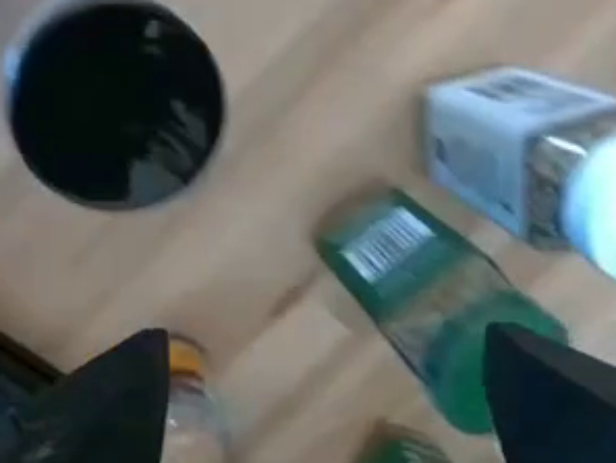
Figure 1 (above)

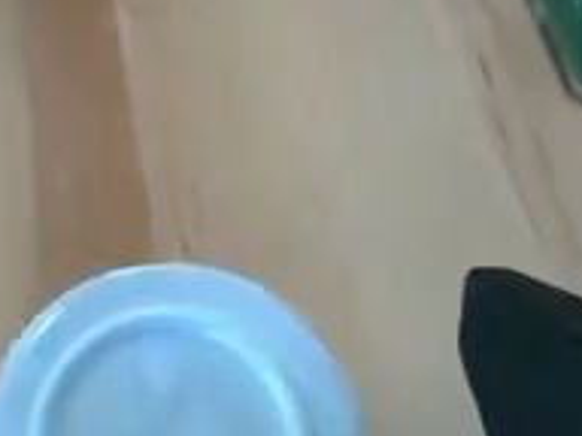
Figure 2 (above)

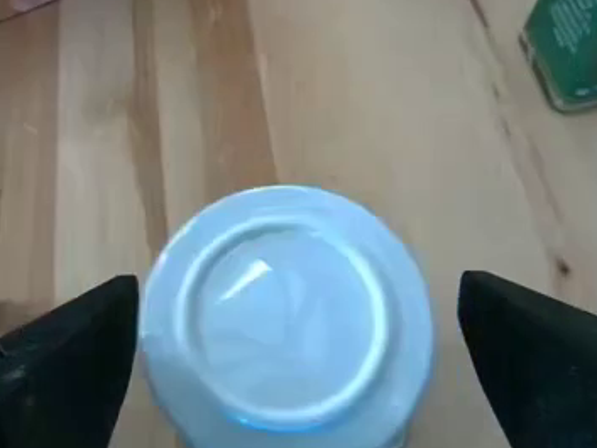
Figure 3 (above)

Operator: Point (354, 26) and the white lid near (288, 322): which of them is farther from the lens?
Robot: I think point (354, 26).
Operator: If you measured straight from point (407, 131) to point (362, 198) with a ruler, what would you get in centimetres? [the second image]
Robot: Close to 2.2 cm.
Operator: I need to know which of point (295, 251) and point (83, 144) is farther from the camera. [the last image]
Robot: Point (83, 144) sits farther back.
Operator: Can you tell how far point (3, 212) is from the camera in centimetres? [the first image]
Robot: That's 24.8 cm.
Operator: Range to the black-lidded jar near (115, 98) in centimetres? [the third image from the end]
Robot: The camera is 13.3 cm from the black-lidded jar near (115, 98).
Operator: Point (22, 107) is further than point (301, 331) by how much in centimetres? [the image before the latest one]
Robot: By about 12.4 cm.
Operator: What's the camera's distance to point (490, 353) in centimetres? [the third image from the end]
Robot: It's roughly 10.5 cm from the lens.
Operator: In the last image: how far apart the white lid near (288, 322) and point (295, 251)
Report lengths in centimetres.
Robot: Best guess: 1.1 cm.
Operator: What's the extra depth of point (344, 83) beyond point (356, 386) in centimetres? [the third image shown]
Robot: by 14.8 cm
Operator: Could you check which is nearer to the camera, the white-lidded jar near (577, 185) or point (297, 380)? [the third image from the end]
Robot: Looks like the white-lidded jar near (577, 185).
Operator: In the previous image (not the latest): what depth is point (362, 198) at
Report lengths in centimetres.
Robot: Maybe 24.9 cm.
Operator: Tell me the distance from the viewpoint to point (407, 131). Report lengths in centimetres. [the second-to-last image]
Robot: Maybe 25.8 cm.
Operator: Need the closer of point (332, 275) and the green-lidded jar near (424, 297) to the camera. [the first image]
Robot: It's the green-lidded jar near (424, 297).
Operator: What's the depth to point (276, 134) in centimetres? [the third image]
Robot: Looks like 21.8 cm.
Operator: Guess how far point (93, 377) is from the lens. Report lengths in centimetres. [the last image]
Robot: I'd estimate 8.1 cm.
